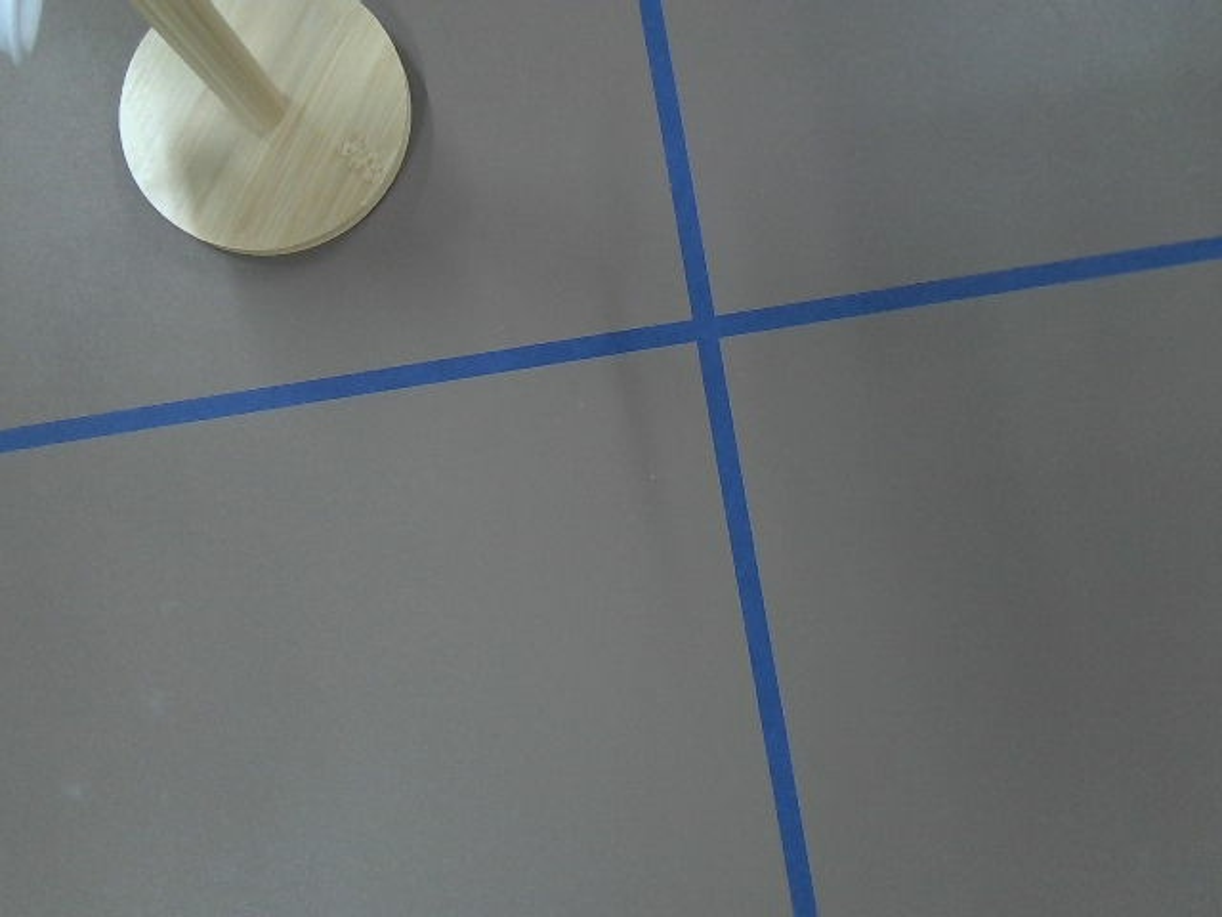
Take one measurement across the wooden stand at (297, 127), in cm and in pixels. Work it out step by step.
Real size: about 12.6 cm
Edges: (121, 127), (409, 127)
Size in pixels = 409 - 121 = 288 px
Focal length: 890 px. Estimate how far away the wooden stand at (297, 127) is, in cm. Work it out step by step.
Distance = focal length * real size / size in pixels = 890 * 12.6 / 288 = 38.9 cm
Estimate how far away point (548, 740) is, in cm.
38.2
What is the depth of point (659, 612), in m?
0.385
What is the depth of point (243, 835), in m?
0.381
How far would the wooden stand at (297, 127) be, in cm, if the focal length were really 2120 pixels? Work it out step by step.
Distance = focal length * real size / size in pixels = 2120 * 12.6 / 288 = 92.8 cm
